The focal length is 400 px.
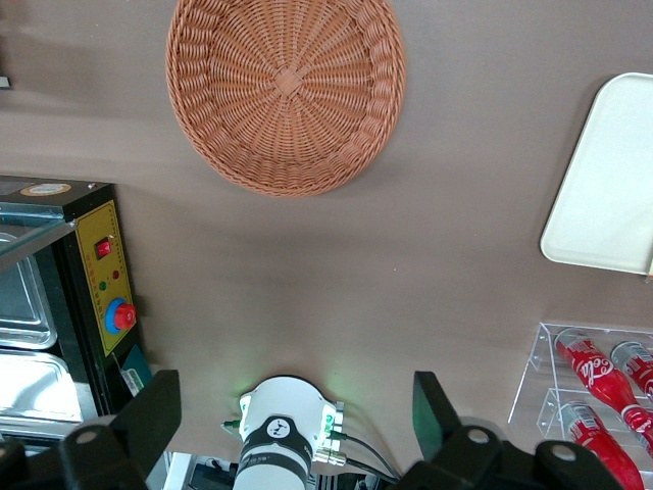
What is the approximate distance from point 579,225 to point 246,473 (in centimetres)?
61.3

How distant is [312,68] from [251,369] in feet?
1.754

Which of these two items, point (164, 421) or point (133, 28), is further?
point (133, 28)

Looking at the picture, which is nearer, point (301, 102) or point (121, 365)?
point (301, 102)

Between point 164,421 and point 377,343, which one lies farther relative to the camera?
point 377,343

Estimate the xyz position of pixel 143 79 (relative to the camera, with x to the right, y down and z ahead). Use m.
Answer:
(-0.258, -0.237, 0.545)

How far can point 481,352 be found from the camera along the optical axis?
69.3cm

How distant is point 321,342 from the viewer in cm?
71.1

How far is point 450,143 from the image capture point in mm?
548

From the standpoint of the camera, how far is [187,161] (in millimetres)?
589

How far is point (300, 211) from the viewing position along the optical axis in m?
0.609

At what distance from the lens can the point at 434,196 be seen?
58.2cm

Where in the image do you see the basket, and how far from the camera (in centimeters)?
(287, 92), 52.3 centimeters

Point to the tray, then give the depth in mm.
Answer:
[607, 184], 553 mm

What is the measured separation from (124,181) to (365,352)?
492 millimetres

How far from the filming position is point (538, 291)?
63.4 cm

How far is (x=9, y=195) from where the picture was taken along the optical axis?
0.532 m

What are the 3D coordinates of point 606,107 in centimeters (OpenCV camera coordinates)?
(36.1, -18.6, 51.2)

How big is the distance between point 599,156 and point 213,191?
0.553 m
